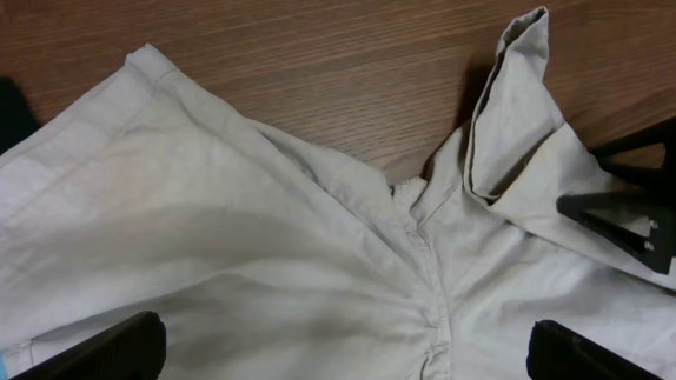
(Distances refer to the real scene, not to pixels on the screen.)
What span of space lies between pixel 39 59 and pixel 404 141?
0.932 ft

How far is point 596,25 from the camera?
35.6 centimetres

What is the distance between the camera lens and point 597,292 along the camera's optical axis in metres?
0.305

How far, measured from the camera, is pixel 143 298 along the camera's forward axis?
25.1 centimetres

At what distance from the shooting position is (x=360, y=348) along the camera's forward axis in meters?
0.277

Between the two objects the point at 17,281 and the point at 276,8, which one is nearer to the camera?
the point at 17,281

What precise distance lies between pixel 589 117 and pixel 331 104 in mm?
235

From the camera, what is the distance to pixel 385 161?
0.309m

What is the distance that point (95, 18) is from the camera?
30.2 cm

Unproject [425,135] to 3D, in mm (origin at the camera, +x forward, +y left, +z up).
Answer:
(317, -73, 45)

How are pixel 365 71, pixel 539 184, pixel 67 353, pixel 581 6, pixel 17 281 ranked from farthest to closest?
pixel 581 6 > pixel 365 71 > pixel 539 184 > pixel 17 281 > pixel 67 353

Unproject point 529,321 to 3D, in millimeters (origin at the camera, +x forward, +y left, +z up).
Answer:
(294, -152, -104)

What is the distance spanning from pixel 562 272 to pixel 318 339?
20.3 centimetres

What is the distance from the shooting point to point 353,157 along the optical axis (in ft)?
1.005

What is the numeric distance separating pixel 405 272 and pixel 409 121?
124 millimetres

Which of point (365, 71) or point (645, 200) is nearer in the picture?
point (645, 200)

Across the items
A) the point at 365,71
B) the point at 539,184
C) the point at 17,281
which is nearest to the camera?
the point at 17,281

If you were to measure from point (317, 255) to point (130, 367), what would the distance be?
200mm

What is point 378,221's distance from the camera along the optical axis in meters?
0.286

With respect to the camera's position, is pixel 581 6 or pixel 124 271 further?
pixel 581 6

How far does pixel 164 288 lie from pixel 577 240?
31.3 centimetres

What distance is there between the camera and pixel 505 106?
11.57 inches

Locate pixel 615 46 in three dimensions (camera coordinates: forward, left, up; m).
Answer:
(0.355, -0.264, 0.137)
